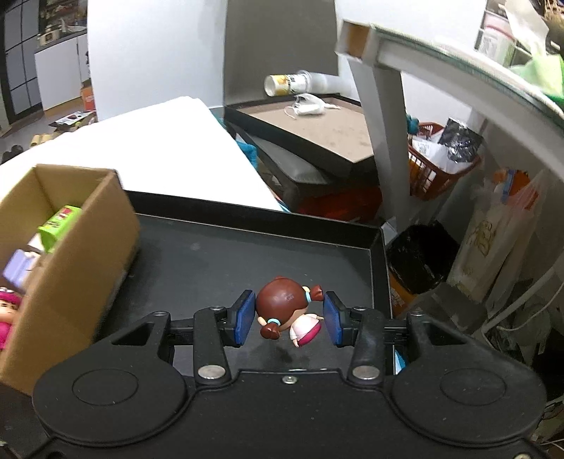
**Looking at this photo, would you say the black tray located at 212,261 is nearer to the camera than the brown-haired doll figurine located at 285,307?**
no

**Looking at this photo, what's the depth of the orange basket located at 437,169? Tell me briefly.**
Close to 34.4 centimetres.

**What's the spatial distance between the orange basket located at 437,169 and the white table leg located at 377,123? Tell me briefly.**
Best guess: 14.4 centimetres.

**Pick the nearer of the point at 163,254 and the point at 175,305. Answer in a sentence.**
The point at 175,305 is in front.

